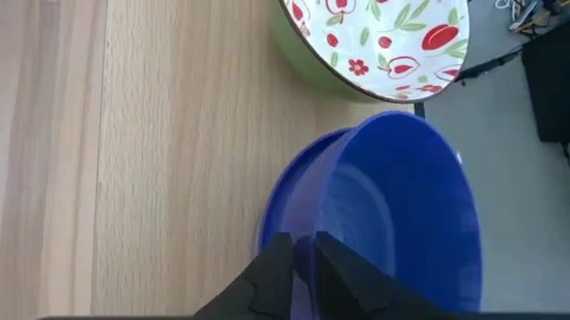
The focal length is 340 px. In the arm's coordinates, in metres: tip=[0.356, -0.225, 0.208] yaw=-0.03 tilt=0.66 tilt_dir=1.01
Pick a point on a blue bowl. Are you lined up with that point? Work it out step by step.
Blue bowl: pixel (371, 186)
Going straight down, the gripper lands at: (245, 251)
Offset right in the image ≈ 0.060 m
Offset up in the image ≈ 0.033 m
Image right, in the arm's axes = (cos(yaw), sin(yaw)) = (cos(-0.03), sin(-0.03)) = (1.000, -0.030)
Image up, in the arm's axes = (-sin(yaw), cos(yaw)) = (0.030, 1.000)
Move = offset right × image right + offset up × image up = 0.060 × (1.000, -0.030) + 0.033 × (0.030, 1.000) = (0.061, 0.031) m
New position = tip + move = (0.356, -0.225) + (0.061, 0.031) = (0.417, -0.194) m
Length of the move = √(0.061² + 0.031²) = 0.068 m
Lined up (within 0.02 m)? 0.068 ≥ 0.02, so no
